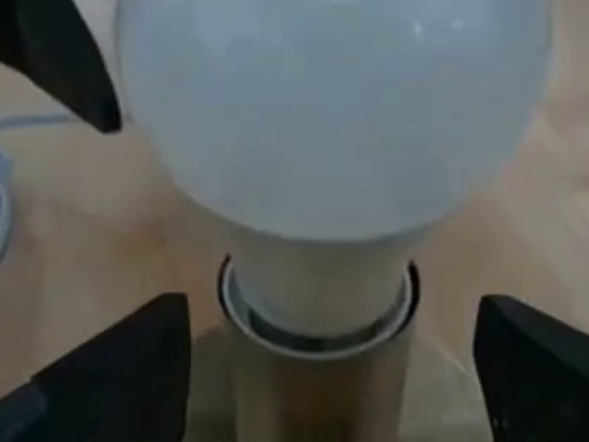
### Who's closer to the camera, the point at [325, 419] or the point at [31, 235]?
the point at [325, 419]

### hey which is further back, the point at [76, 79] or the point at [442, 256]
the point at [442, 256]

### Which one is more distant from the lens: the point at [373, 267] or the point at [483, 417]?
the point at [483, 417]

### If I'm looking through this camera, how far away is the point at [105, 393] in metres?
0.073 meters

